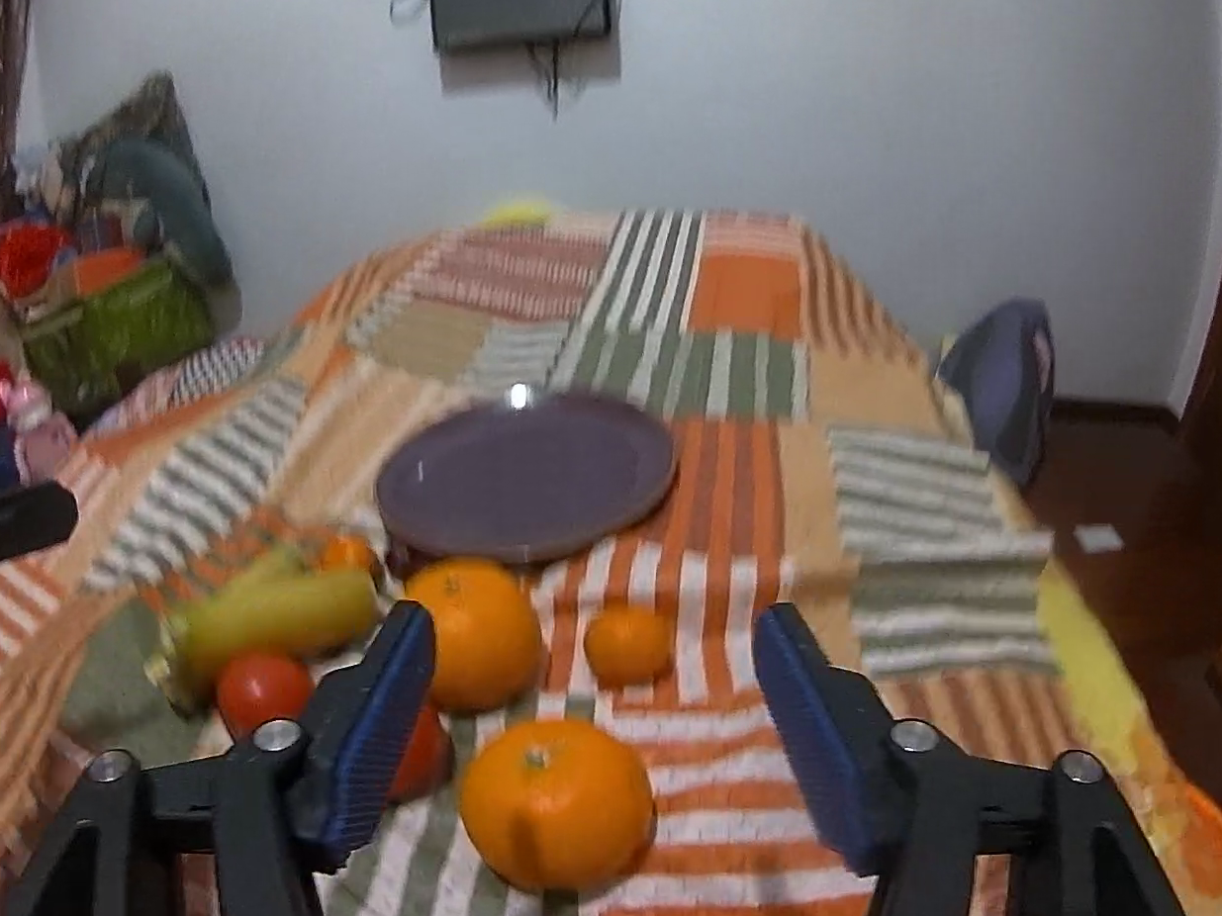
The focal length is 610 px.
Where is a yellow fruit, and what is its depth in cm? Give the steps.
Location: (627, 642)
Opposite edges: (584, 646), (673, 646)
Size in pixels = 673 - 584 = 89 px
Actual size: about 3.8 cm
Distance from the camera = focal length * actual size / size in pixels = 610 * 3.8 / 89 = 26.0 cm
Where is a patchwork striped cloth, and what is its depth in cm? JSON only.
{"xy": [831, 486], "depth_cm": 35.7}
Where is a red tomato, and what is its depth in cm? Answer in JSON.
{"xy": [259, 687], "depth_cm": 21.1}
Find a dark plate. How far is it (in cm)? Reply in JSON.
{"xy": [528, 477], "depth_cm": 38.9}
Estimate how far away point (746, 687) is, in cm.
24.2
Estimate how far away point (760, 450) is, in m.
0.40
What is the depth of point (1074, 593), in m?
0.30
